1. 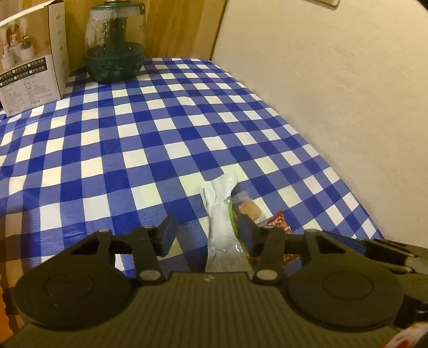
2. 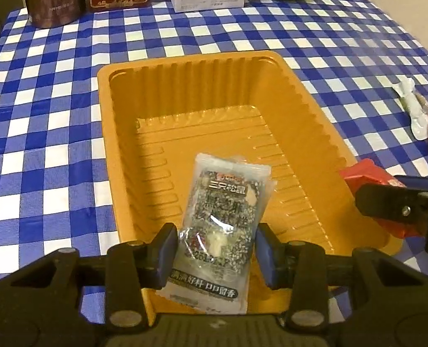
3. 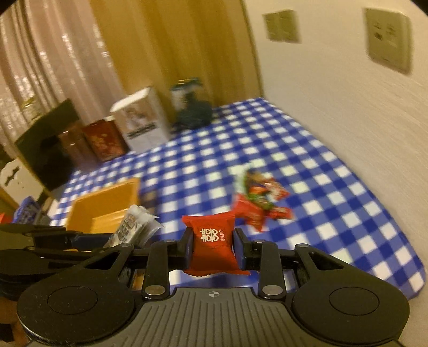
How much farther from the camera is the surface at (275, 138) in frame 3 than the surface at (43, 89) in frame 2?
15.0 cm

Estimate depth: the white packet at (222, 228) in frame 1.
17.4 cm

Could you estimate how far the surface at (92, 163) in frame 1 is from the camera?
20.6 cm

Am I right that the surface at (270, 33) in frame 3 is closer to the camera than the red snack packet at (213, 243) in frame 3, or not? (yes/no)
No

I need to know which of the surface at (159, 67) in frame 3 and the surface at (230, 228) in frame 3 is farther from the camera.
The surface at (159, 67) in frame 3

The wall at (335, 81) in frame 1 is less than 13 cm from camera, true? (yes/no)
No

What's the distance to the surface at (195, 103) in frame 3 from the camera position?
61.1 cm

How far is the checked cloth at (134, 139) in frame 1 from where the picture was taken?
24.6 cm

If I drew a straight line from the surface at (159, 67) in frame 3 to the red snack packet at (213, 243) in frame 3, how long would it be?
67.9 cm

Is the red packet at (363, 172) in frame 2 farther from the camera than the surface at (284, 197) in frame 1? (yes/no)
No

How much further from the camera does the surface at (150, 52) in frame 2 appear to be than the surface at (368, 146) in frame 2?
6.5 cm

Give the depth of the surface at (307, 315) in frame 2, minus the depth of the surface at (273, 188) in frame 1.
-17.7 cm

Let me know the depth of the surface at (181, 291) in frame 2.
14.1 cm

